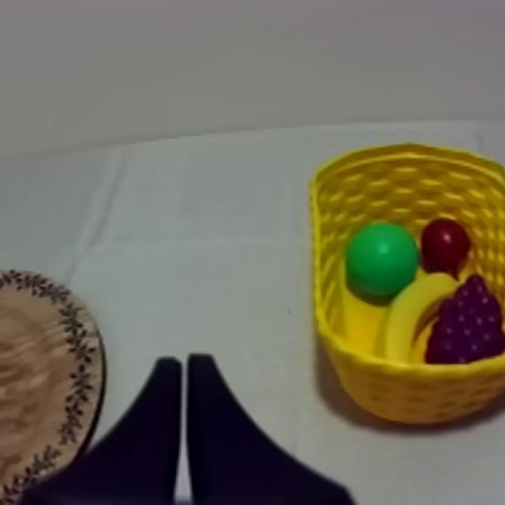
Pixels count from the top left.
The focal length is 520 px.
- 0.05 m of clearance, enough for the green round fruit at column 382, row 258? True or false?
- False.
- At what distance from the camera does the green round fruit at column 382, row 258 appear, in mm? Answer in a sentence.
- Looking through the camera, the green round fruit at column 382, row 258 is about 400 mm away.
